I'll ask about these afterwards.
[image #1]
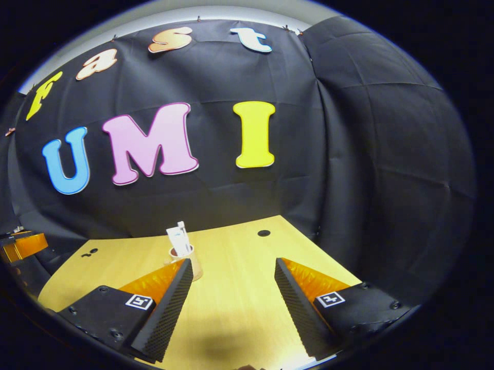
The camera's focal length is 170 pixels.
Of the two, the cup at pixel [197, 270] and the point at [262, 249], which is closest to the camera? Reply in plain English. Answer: The cup at pixel [197, 270] is nearer the lens.
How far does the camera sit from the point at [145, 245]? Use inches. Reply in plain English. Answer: It's about 23.2 in away.
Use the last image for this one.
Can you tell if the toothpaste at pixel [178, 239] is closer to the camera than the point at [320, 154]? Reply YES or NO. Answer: YES
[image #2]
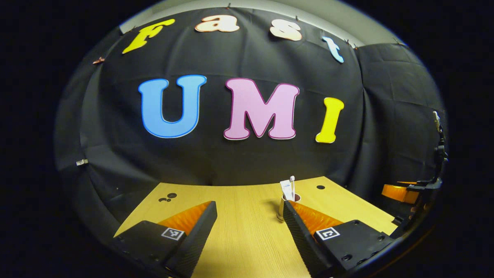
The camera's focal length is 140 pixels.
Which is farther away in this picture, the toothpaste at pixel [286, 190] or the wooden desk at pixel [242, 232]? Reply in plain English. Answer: The toothpaste is deeper.
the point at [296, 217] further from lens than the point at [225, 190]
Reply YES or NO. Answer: NO
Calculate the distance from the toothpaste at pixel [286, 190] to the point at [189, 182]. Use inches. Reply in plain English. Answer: That's roughly 20.2 in.
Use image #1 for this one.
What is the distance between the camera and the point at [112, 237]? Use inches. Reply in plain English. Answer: It's about 23.5 in away.
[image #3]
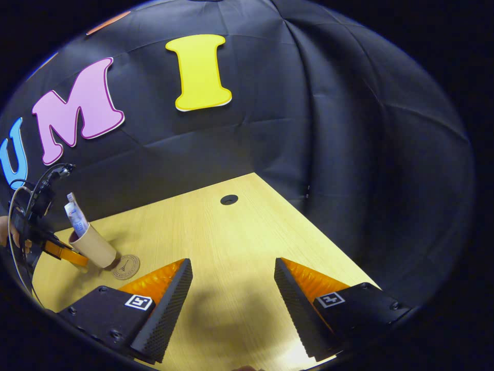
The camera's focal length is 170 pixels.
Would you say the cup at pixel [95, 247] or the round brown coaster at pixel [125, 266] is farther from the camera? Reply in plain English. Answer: The round brown coaster is more distant.
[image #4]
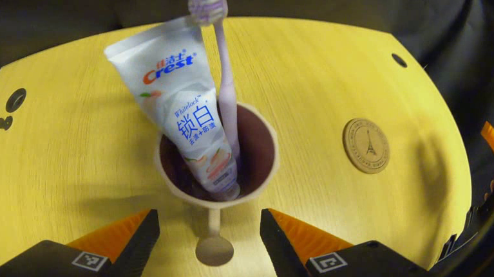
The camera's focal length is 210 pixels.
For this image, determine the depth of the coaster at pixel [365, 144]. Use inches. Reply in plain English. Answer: 10.4 in or so.
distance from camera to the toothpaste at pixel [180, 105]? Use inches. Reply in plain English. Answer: 4.0 in from the camera.
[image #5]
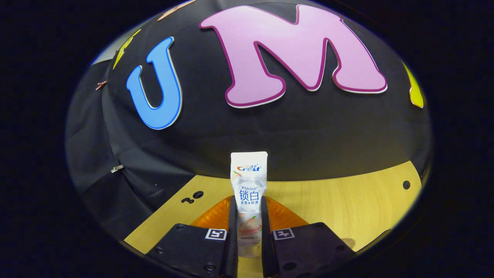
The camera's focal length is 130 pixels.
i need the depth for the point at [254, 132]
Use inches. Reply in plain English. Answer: Looks like 11.7 in.
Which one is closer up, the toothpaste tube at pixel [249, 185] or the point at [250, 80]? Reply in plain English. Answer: That would be the toothpaste tube at pixel [249, 185].
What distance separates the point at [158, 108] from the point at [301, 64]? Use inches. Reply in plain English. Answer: I'd say 15.5 in.
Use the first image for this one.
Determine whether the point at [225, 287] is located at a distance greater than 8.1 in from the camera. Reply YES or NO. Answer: YES
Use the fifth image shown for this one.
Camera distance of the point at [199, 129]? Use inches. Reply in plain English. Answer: About 13.0 in.
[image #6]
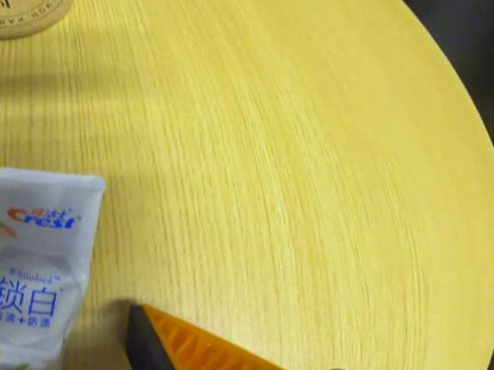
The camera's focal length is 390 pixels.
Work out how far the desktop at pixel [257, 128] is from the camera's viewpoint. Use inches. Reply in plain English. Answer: Roughly 8.7 in from the viewpoint.
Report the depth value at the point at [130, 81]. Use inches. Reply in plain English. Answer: 7.8 in.
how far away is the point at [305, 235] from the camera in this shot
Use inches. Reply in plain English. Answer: I'd estimate 8.3 in.
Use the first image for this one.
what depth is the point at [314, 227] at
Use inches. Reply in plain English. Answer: About 31.9 in from the camera.
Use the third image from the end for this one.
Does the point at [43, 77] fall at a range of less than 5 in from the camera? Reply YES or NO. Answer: NO
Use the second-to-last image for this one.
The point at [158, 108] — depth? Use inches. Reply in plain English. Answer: The camera is 11.6 in from the point at [158, 108].
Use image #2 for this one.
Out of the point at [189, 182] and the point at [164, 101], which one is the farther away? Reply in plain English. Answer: The point at [189, 182] is farther.
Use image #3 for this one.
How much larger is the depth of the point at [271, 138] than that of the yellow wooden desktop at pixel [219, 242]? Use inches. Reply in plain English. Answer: 8.8 in, approximately.
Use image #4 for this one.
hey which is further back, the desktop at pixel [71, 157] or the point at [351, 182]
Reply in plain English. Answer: The point at [351, 182], it's more distant.
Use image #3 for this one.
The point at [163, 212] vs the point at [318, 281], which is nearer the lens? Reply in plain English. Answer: The point at [318, 281] is in front.
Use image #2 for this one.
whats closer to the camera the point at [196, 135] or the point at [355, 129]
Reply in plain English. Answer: the point at [196, 135]
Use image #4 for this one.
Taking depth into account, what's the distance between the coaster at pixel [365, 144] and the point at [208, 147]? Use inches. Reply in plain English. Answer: roughly 9.5 in
